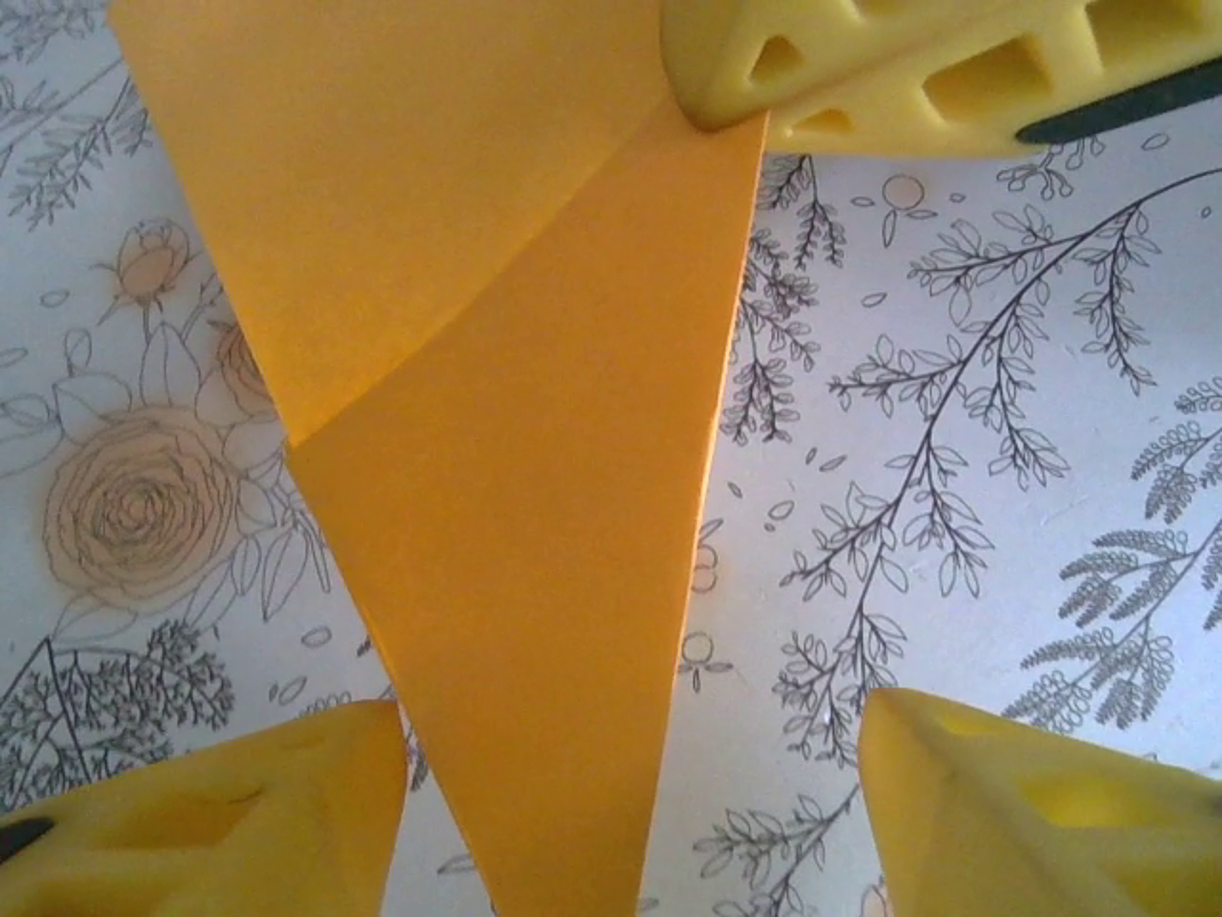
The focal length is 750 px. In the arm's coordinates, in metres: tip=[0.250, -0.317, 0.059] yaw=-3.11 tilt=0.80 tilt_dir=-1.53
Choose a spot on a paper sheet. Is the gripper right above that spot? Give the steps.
Paper sheet: at (760, 831)
Where the gripper would land: (631, 732)
Error right in the image: about 0.021 m
Error up in the image: about -0.017 m
Image right, in the arm's axes = (cos(yaw), sin(yaw)) = (cos(-3.11), sin(-3.11)) = (-1.000, -0.032)
Image up, in the arm's axes = (-sin(yaw), cos(yaw)) = (0.032, -1.000)
Move = error right * image right + error up * image up = 0.021 * (-1.000, -0.032) + (-0.017) * (0.032, -1.000) = (-0.022, 0.016) m
Target = tip + move = (0.250, -0.317) + (-0.022, 0.016) = (0.228, -0.301) m
Length of the move = sqrt((-0.022)^2 + 0.016^2) = 0.027 m
Lined up (within 0.02 m)? 0.027 >= 0.02, so no
